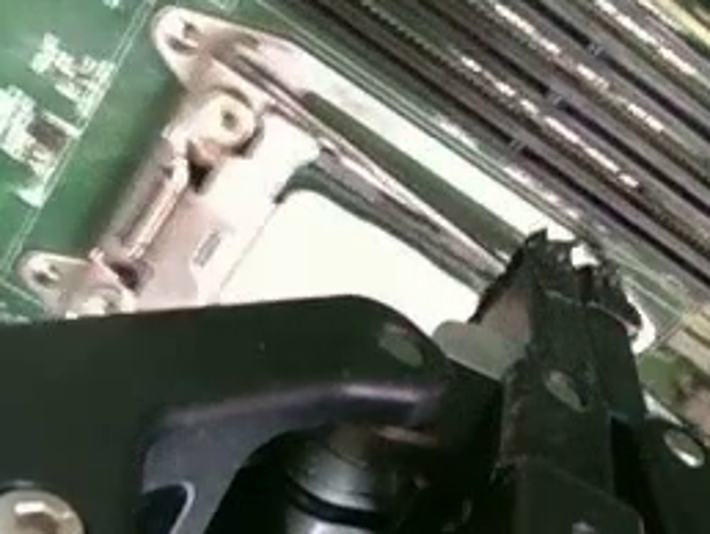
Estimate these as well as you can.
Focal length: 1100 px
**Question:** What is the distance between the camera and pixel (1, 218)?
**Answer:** Around 20.8 centimetres.

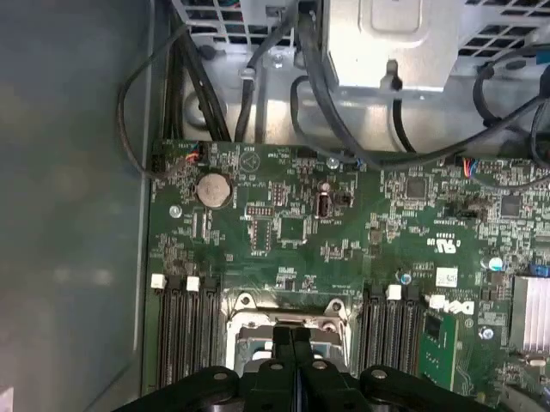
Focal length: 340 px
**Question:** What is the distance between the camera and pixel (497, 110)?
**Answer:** Around 22.0 centimetres.

